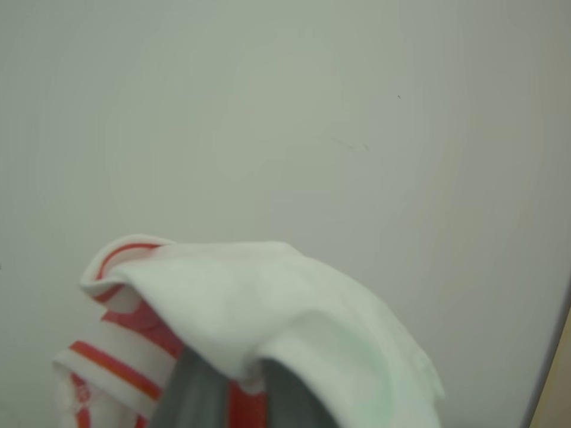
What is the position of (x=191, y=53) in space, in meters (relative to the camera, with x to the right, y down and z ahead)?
(-0.113, -0.192, 0.348)

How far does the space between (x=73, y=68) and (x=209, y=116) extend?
0.16 metres

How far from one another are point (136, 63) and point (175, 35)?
56 mm

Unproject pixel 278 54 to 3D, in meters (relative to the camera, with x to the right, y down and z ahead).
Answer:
(-0.010, -0.209, 0.395)

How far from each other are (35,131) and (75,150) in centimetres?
4.9

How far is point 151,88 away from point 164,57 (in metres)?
0.04

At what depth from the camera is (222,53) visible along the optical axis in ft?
1.18

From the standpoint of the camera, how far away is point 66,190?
322 millimetres

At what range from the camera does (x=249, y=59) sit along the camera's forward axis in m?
0.38

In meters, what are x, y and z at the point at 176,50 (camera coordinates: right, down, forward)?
(-0.129, -0.194, 0.342)

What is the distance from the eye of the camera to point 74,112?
1.024ft

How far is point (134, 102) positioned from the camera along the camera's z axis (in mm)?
331

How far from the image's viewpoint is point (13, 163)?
306mm

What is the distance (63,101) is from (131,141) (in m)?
0.08

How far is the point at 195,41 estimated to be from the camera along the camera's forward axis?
348mm

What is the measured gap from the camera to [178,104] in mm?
348

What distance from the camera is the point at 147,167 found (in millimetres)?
350

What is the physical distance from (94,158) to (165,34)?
0.551ft
